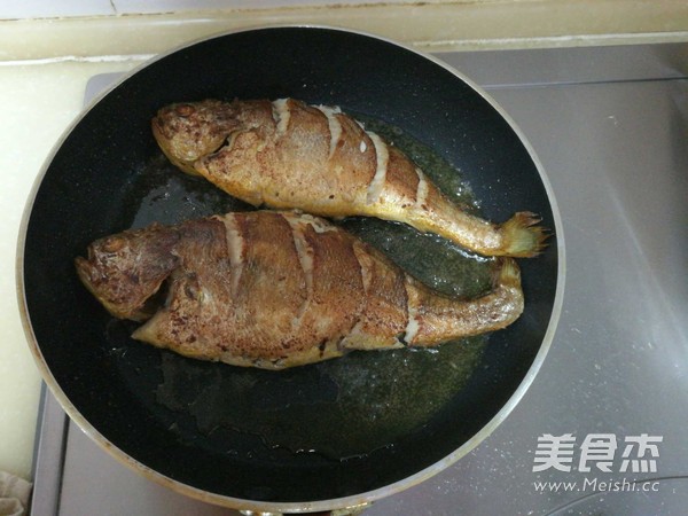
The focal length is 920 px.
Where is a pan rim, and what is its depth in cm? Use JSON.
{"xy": [291, 505], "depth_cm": 47.0}
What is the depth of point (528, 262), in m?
0.552
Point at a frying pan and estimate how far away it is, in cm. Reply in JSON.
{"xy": [239, 403], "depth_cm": 53.1}
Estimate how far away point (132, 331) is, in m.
0.533
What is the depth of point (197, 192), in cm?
56.7
